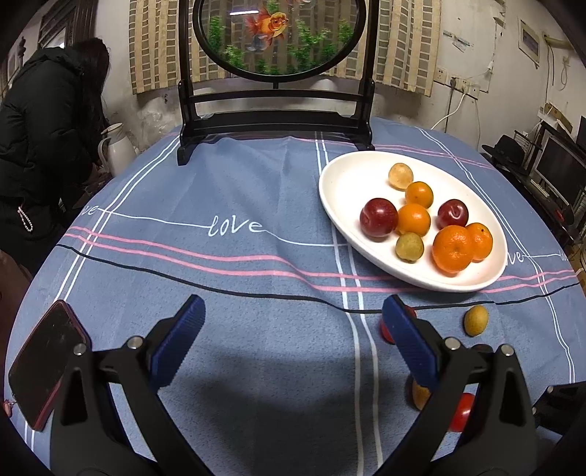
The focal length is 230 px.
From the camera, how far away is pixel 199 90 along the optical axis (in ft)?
2.85

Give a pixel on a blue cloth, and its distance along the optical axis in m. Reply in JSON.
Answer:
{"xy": [234, 256], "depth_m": 0.200}

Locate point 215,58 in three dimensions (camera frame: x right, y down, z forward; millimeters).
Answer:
(-137, -308, 291)

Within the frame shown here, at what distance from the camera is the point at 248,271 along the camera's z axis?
18.8cm

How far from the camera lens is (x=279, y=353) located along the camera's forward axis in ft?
0.46

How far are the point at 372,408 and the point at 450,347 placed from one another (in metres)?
0.09

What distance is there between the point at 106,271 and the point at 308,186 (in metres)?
0.26

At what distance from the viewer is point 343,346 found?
14.1cm

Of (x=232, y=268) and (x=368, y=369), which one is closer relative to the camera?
(x=368, y=369)

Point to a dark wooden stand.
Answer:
(277, 109)

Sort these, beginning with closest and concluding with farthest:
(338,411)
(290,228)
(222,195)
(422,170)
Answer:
(338,411), (290,228), (222,195), (422,170)

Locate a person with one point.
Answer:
[48,139]

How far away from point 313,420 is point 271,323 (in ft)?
0.26

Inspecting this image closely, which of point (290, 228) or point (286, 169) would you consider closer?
point (290, 228)

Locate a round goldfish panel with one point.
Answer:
(278, 35)

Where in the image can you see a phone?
(45,362)

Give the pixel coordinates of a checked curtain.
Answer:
(158,44)

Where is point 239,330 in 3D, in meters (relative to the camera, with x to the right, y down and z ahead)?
(-0.039, 0.073, 0.153)

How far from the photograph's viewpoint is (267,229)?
8.88 inches

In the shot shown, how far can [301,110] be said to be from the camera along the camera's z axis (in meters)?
0.38

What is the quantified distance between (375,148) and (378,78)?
2.089 ft

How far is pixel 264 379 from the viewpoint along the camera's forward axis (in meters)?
0.13

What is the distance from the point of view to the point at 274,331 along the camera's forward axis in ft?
0.50
